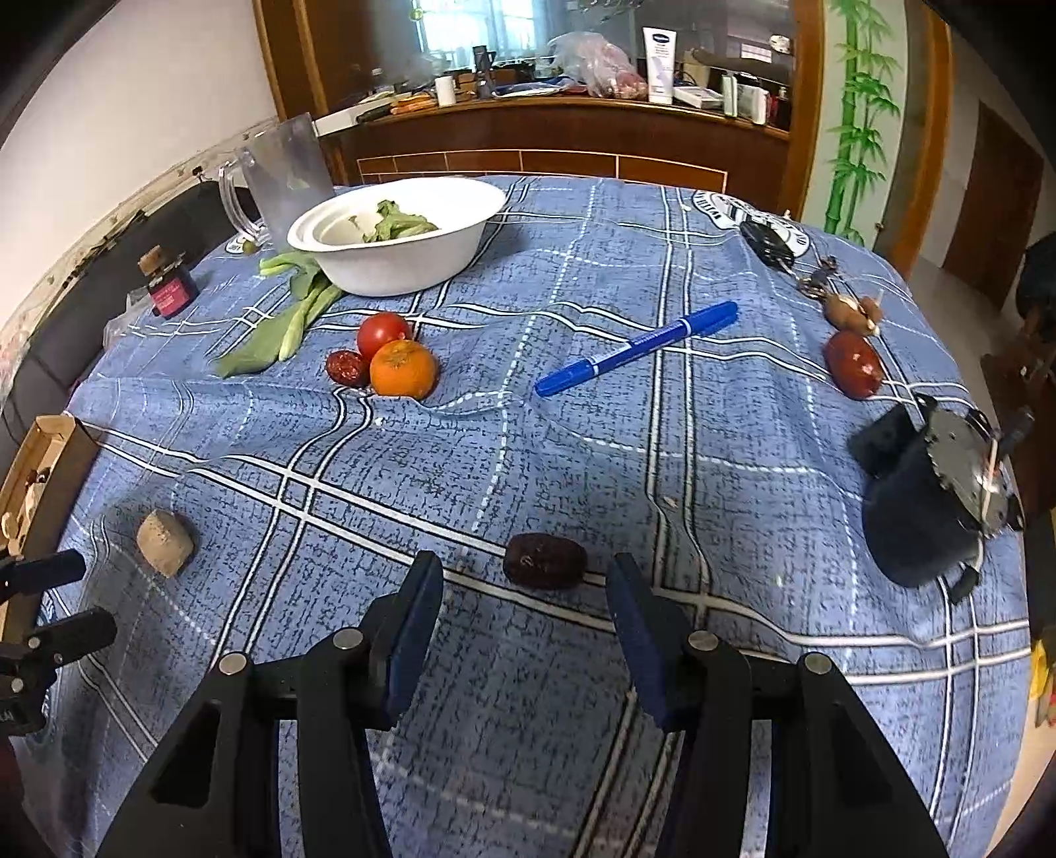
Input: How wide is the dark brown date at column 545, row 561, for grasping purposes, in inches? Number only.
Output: 1.0
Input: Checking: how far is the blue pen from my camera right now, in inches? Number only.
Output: 7.6
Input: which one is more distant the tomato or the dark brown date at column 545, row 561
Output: tomato
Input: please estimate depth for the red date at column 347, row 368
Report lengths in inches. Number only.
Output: 7.6
